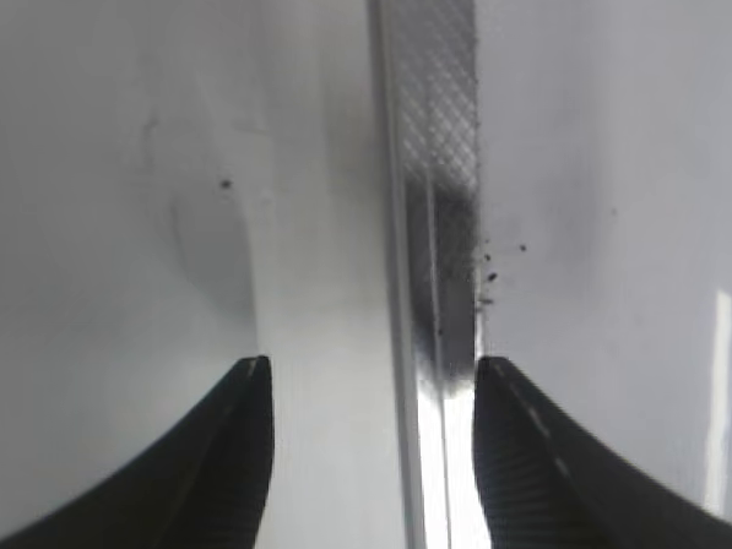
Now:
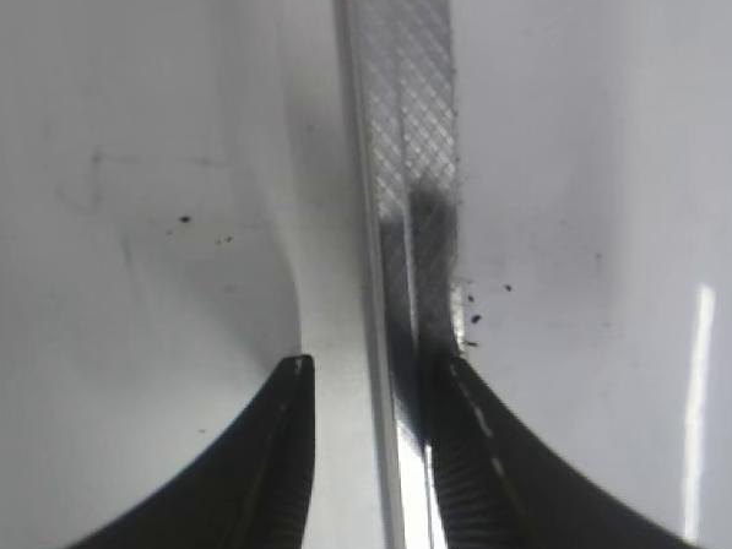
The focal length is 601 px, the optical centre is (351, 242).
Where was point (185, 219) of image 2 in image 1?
[226, 184]
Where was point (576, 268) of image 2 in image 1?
[586, 230]
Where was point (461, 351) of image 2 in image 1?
[477, 308]
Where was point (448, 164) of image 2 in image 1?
[464, 131]
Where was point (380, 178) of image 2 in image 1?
[402, 144]
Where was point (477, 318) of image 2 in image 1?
[493, 276]
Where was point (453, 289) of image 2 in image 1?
[471, 248]
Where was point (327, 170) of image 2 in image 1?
[353, 139]
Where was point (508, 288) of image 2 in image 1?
[522, 248]
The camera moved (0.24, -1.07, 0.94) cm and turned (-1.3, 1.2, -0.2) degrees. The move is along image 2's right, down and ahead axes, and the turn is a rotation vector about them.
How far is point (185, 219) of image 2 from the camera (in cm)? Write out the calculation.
Match in image 1: (226, 184)
Lens distortion: small
Without the rotation = (226, 184) rotated by (1.3, -1.2, 0.2) degrees = (213, 169)
Parallax in y = 169 - 219 = -50 px
Pixels from centre = 169 - 242 = -73 px
Depth = (focal length · move down - pixels from centre · move ahead) / parallax = (601 · (-1.07) - (-73) · 0.94) / (-50) = (-643.07 - (-68.62)) / (-50) = -574.45 / (-50) = 11.5 cm
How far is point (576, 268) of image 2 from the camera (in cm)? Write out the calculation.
Match in image 1: (586, 230)
Lens distortion: small
Without the rotation = (586, 230) rotated by (1.3, -1.2, 0.2) degrees = (572, 217)
Parallax in y = 217 - 268 = -51 px
Pixels from centre = 217 - 242 = -25 px
Depth = (focal length · move down - pixels from centre · move ahead) / parallax = (601 · (-1.07) - (-25) · 0.94) / (-51) = (-643.07 - (-23.5)) / (-51) = -619.57 / (-51) = 12.1 cm
